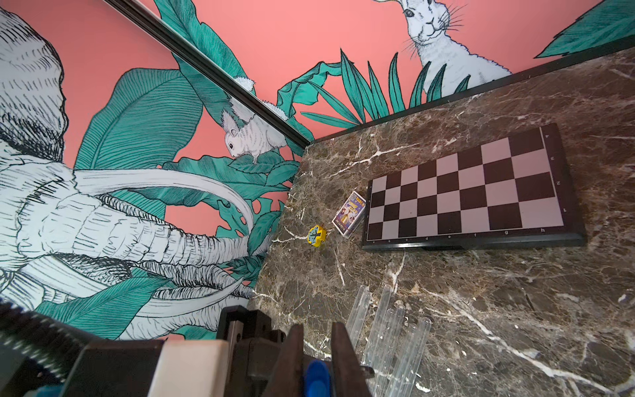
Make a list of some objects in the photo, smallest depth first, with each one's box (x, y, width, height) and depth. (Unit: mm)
- folded chessboard: [362, 124, 224, 126]; 284 mm
- clear plastic tube: [386, 318, 45, 79]; 320 mm
- clear plastic tube: [371, 307, 34, 90]; 357 mm
- clear plastic tube: [362, 285, 30, 82]; 365 mm
- clear plastic tube: [346, 286, 25, 63]; 406 mm
- small yellow toy: [307, 225, 19, 22]; 567 mm

